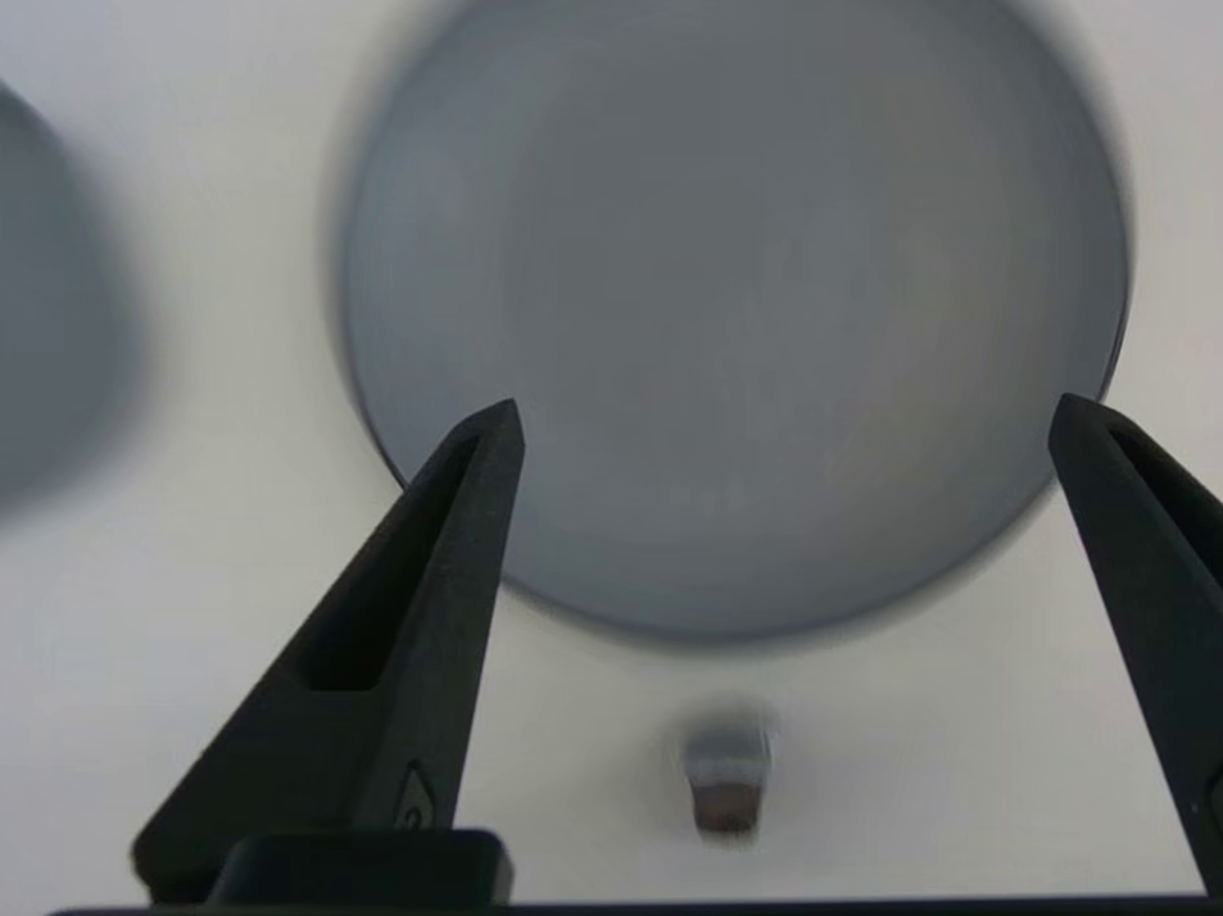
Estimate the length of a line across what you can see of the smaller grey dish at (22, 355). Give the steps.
Real size ≈ 12.6 cm
Edges: (22, 100), (22, 500)
Apparent size = 500 − 100 = 400 px
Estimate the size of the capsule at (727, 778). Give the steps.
Real size ≈ 3.5 cm
Edges: (721, 710), (733, 838)
Apparent size = √((733 − 721)² + (838 − 710)²) = 129 px
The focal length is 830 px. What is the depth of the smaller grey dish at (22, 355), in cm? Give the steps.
Depth = focal length × real size / apparent size = 830 × 12.6 / 400 = 26.1 cm
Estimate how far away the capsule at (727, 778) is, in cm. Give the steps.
Depth = focal length × real size / apparent size = 830 × 3.5 / 129 = 22.5 cm
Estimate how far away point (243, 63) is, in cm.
27.8
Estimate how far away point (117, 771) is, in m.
0.251
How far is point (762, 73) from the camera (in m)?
0.257
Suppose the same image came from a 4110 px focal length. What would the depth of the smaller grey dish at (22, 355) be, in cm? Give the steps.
Depth = focal length × real size / apparent size = 4110 × 12.6 / 400 = 129.5 cm
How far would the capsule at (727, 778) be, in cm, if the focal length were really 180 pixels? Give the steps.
Depth = focal length × real size / apparent size = 180 × 3.5 / 129 = 4.9 cm
